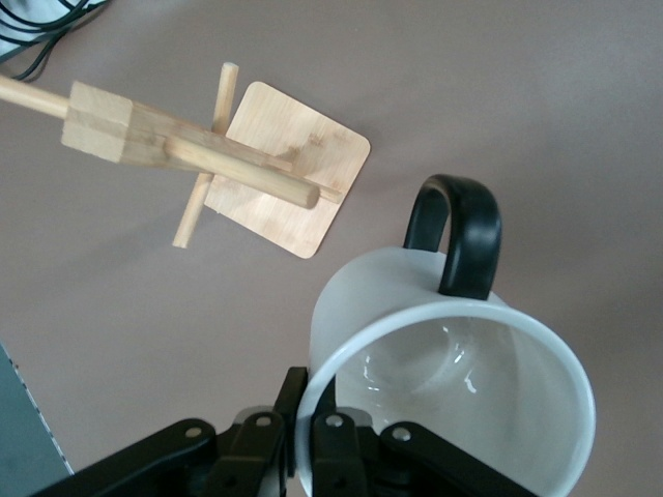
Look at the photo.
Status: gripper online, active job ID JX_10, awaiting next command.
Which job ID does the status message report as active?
The active job ID is JX_10.
Does point (550, 147) lie farther from the camera than the white cup at pixel (456, 393)? Yes or no?
yes
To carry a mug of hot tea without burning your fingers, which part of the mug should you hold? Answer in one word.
Handle
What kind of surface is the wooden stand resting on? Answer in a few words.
A plain, smooth greyish-brown surface
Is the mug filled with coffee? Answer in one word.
No
